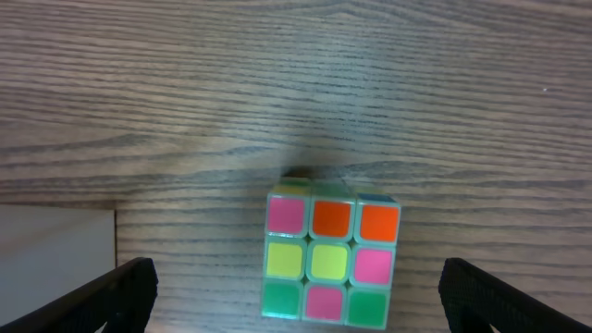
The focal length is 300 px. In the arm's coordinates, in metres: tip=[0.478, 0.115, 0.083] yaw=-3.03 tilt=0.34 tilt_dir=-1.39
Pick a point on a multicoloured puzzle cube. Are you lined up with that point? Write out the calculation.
Multicoloured puzzle cube: at (331, 222)
Where the gripper would land: (295, 241)
Gap right in the image ≈ 0.015 m
Gap up in the image ≈ 0.008 m
Image right, in the arm's axes = (cos(yaw), sin(yaw)) = (cos(-3.03), sin(-3.03)) = (-0.994, -0.111)
Image up, in the arm's axes = (-sin(yaw), cos(yaw)) = (0.111, -0.994)
Move = gap right × image right + gap up × image up = 0.015 × (-0.994, -0.111) + 0.008 × (0.111, -0.994) = (-0.014, -0.010) m
Goal = tip + move = (0.478, 0.115) + (-0.014, -0.010) = (0.464, 0.105) m
Length of the move = √((-0.014)² + (-0.010)²) = 0.017 m
Lined up (within 0.02 m)? 0.017 < 0.02, so yes
